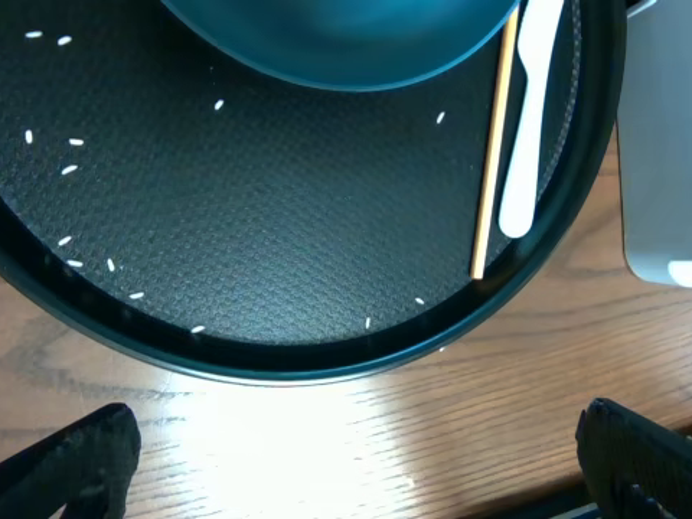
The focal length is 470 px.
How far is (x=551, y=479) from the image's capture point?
32.0 cm

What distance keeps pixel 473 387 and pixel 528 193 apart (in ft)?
0.409

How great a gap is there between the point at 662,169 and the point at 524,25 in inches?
4.60

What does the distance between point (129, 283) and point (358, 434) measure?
15.5cm

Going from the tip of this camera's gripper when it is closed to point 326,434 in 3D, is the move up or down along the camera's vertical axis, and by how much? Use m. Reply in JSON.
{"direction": "down", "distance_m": 0.070}

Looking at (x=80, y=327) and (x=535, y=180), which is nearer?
(x=80, y=327)

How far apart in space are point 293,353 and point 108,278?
0.328 feet

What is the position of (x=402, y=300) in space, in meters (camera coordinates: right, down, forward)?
(0.033, 0.024, 0.270)

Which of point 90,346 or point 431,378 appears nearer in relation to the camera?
point 90,346

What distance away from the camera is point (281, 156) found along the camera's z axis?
9.64 inches

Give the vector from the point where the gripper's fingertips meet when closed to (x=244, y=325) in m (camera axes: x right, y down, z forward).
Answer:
(-0.056, 0.001, 0.156)

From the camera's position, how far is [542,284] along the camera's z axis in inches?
11.68

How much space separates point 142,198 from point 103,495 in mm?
173

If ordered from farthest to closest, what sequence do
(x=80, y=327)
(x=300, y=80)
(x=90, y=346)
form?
(x=90, y=346) > (x=80, y=327) > (x=300, y=80)

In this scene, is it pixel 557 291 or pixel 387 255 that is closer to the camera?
pixel 387 255

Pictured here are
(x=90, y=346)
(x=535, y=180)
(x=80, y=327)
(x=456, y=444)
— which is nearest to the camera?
(x=80, y=327)

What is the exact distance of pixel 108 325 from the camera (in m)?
0.227

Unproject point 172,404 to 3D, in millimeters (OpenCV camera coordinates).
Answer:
(-93, 78, 253)

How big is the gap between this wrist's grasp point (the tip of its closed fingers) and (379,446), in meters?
0.207

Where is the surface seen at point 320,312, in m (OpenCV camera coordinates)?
(-0.014, 0.029, 0.260)

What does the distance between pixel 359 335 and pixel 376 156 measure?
10.0 centimetres

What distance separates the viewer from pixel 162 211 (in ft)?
0.770

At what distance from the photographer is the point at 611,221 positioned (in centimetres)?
30.2

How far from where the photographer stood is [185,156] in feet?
0.767

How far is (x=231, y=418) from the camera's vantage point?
262 millimetres

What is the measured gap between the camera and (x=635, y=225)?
294mm

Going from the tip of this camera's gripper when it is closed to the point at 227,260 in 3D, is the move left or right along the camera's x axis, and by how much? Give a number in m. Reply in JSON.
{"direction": "left", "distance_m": 0.063}
